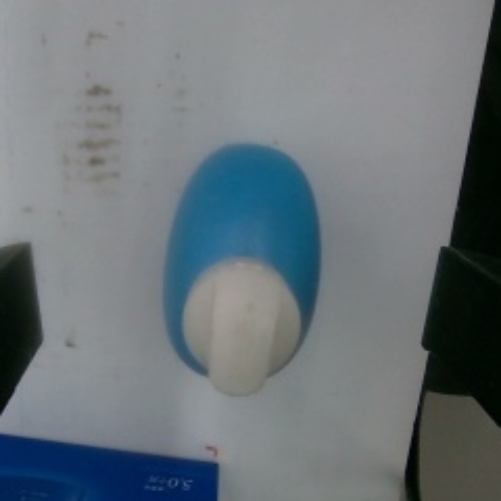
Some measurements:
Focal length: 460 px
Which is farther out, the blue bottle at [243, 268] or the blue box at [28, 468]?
the blue box

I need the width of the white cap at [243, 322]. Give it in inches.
approximately 1.2in

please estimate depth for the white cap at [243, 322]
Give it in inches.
approximately 4.7in

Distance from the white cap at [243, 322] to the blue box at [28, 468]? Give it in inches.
approximately 11.1in

